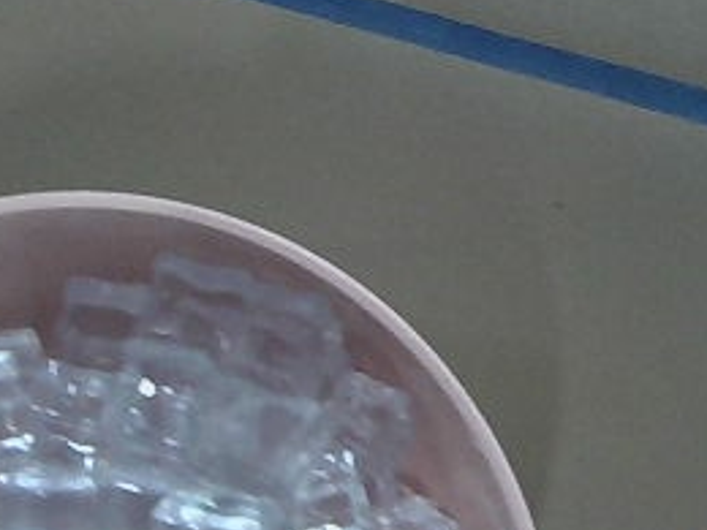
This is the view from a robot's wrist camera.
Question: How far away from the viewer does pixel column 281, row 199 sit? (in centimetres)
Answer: 36.8 centimetres.

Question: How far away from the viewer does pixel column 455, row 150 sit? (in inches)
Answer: 14.3 inches.

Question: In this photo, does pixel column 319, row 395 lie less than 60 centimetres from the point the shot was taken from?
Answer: Yes.

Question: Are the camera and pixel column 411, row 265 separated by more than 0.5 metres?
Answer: No.

